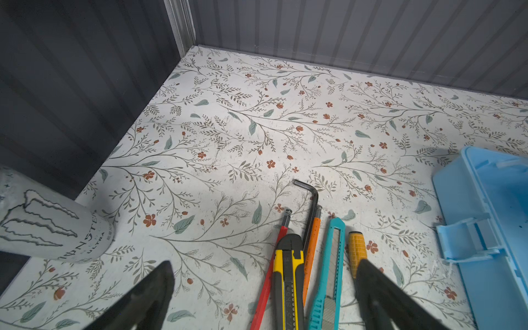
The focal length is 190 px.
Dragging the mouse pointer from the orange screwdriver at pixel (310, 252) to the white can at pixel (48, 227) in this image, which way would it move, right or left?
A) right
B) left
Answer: B
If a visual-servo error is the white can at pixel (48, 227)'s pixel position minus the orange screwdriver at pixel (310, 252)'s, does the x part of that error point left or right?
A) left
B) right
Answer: A
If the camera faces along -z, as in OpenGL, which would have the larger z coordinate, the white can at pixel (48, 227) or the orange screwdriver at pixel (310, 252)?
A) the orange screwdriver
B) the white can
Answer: B
